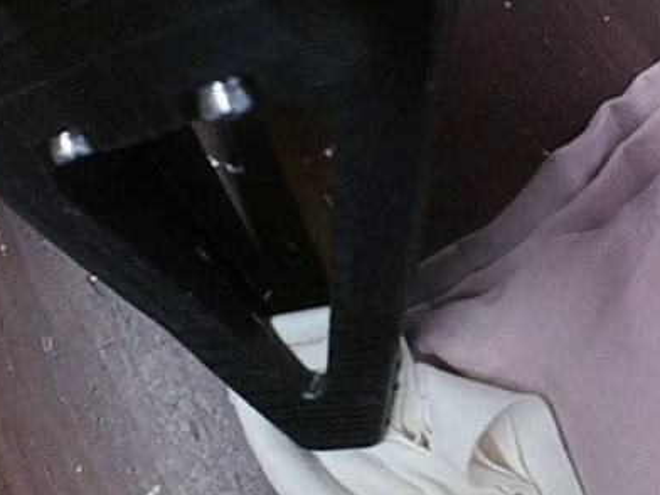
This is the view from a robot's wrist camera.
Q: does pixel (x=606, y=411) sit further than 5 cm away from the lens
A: Yes.
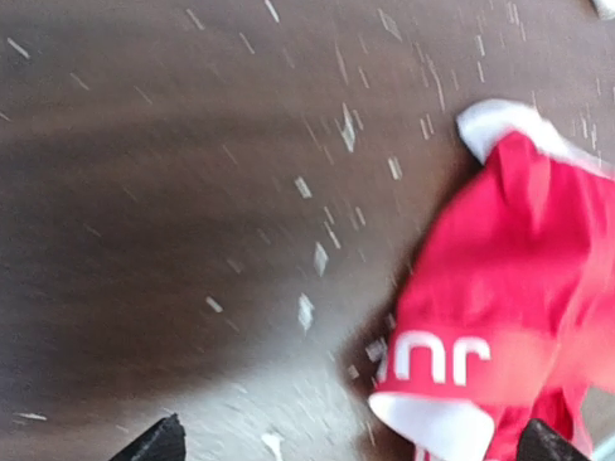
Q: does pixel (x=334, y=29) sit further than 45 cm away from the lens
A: No.
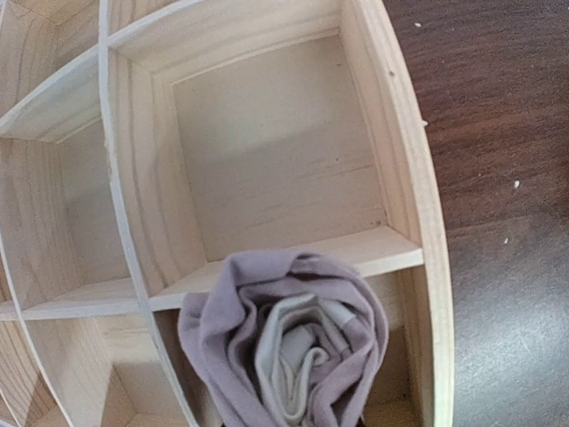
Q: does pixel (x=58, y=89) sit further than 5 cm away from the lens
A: Yes.
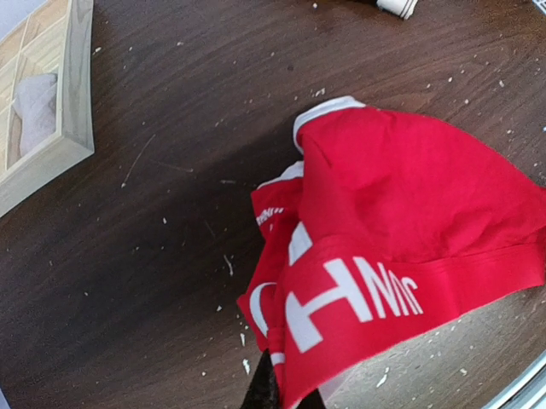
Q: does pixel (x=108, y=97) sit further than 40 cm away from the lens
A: No.
